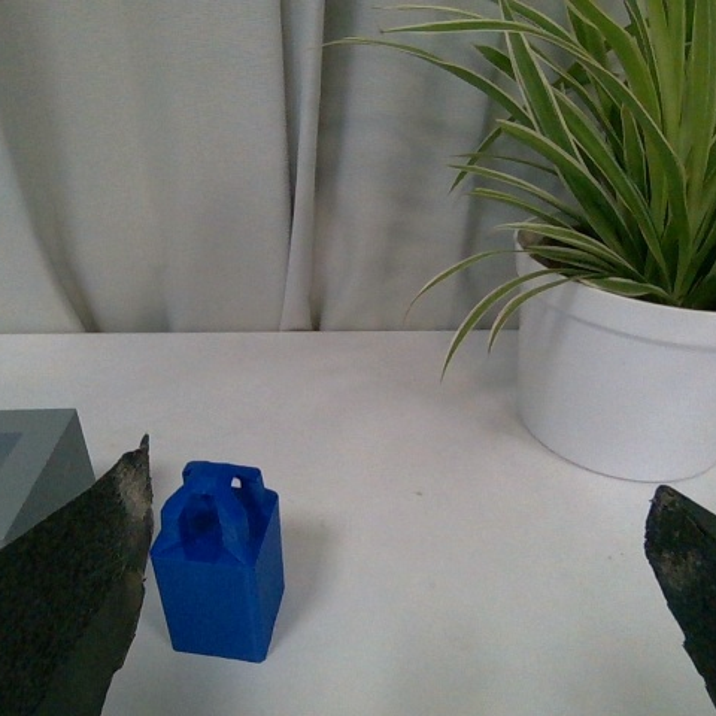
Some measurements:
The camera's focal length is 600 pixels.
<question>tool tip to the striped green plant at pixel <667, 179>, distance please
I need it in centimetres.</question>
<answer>approx. 29.5 centimetres</answer>
